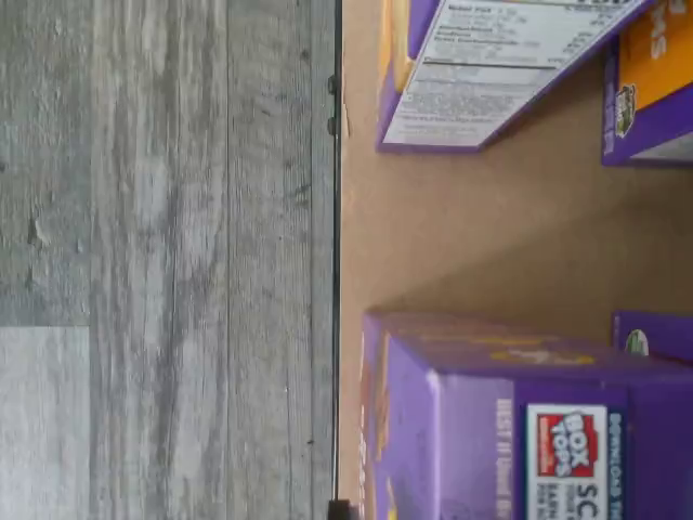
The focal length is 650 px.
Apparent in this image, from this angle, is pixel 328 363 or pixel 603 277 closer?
pixel 603 277

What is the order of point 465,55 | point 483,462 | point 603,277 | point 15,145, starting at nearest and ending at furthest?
point 483,462 → point 465,55 → point 603,277 → point 15,145

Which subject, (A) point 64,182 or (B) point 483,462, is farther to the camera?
(A) point 64,182

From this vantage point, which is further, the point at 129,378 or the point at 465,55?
the point at 129,378

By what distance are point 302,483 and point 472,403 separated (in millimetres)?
289

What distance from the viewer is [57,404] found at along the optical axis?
1.198 feet

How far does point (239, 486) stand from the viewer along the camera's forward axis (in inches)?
14.56

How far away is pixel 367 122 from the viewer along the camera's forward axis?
30.6 cm

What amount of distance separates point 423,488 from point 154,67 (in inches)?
12.64

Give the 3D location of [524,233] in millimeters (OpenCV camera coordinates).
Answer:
(79, -18, 305)

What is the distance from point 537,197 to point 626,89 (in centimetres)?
5.8

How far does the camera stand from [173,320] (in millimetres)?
369

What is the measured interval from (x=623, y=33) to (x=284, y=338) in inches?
8.98

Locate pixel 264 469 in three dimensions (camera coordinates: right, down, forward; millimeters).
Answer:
(-52, 112, 371)

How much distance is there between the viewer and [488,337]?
0.552ft

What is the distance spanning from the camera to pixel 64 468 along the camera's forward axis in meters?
0.36

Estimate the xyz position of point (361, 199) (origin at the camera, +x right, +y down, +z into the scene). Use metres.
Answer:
(0.002, -0.034, 0.306)

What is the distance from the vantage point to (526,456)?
0.10 m

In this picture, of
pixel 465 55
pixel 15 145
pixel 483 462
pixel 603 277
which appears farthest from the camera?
pixel 15 145

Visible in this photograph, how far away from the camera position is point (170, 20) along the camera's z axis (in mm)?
369

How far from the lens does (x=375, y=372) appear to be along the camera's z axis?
209 mm

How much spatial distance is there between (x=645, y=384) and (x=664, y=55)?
0.614 feet

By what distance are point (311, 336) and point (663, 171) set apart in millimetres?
199
